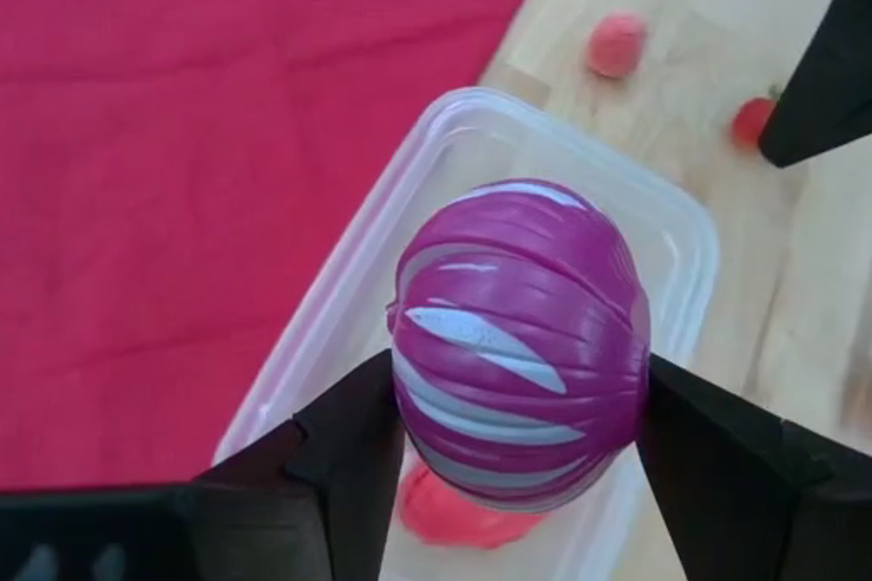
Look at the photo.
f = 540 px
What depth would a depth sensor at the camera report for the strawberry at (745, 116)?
0.276m

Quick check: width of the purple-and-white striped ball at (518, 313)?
0.040m

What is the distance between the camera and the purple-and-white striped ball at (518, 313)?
0.075m

